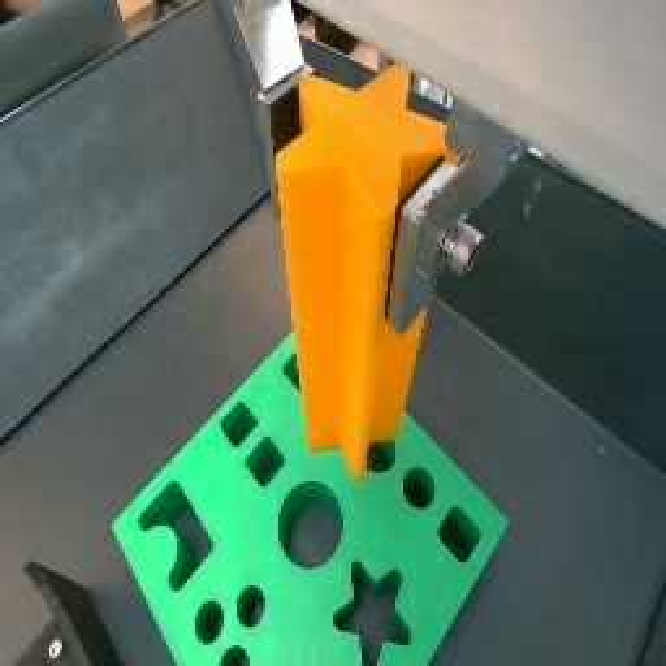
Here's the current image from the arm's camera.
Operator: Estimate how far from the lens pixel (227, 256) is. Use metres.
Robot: around 0.537m
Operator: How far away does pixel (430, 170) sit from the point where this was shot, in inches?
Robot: around 4.7in
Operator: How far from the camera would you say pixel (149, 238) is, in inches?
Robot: around 20.0in
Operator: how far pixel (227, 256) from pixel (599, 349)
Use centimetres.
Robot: around 42.3cm
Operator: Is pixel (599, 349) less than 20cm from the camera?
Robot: no
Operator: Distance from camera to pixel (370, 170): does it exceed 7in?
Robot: no
